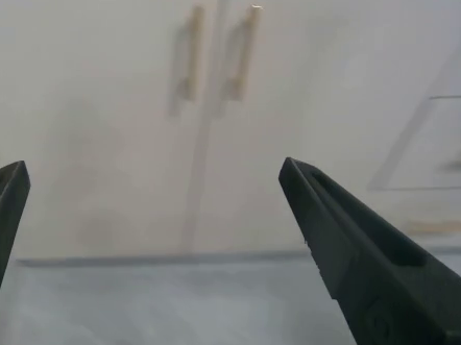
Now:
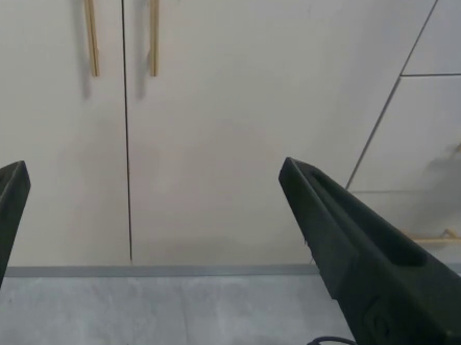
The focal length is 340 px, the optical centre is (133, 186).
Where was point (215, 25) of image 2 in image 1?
[290, 58]
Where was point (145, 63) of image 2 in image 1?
[228, 86]
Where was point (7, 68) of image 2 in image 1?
[113, 91]
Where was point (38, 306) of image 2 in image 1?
[101, 294]
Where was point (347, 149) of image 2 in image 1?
[380, 153]
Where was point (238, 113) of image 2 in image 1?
[297, 126]
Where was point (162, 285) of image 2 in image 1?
[208, 271]
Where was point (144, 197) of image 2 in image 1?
[208, 196]
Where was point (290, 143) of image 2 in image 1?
[335, 149]
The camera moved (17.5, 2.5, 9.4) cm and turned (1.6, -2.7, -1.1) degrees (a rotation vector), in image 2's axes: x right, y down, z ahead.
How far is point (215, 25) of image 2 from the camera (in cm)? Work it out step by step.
In image 1: (290, 58)
Lens distortion: small
Without the rotation = (290, 58) rotated by (-1.6, 2.7, 1.1) degrees = (311, 69)
Disparity in x = 311 - 215 = 96 px
Pixels from centre = 311 - 133 = 178 px
Depth = (focal length * move right - pixels from centre * move ahead) / disparity = (340 * 17.5 - 178 * 9.4) / 96 = (5950 - 1673.2) / 96 = 4276.8 / 96 = 44.6 cm
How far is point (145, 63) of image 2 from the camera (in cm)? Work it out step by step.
In image 1: (228, 86)
Lens distortion: small
Without the rotation = (228, 86) rotated by (-1.6, 2.7, 1.1) degrees = (247, 97)
Disparity in x = 247 - 145 = 102 px
Pixels from centre = 247 - 133 = 114 px
Depth = (focal length * move right - pixels from centre * move ahead) / disparity = (340 * 17.5 - 114 * 9.4) / 102 = (5950 - 1071.6) / 102 = 4878.4 / 102 = 47.8 cm
